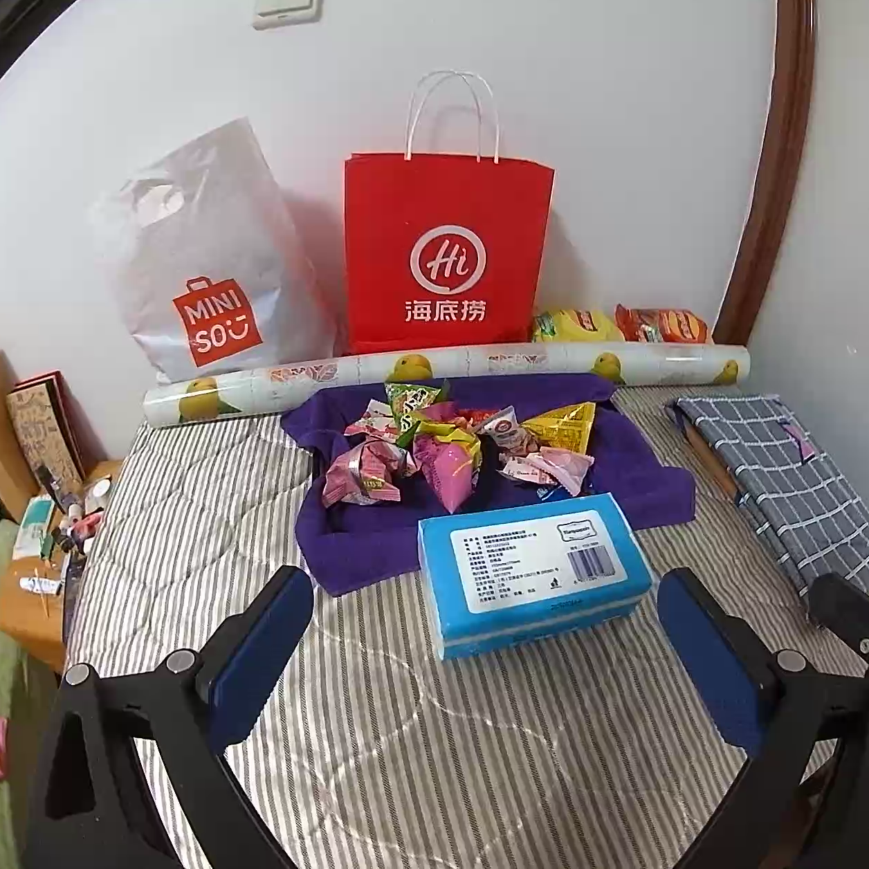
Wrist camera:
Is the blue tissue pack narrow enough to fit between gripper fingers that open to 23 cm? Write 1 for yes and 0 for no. 1
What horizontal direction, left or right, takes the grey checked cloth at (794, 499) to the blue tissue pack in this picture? left
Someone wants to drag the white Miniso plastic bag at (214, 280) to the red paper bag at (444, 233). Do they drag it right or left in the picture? right
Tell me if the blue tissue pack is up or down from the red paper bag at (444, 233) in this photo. down
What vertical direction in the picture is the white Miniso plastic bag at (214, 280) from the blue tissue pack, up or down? up
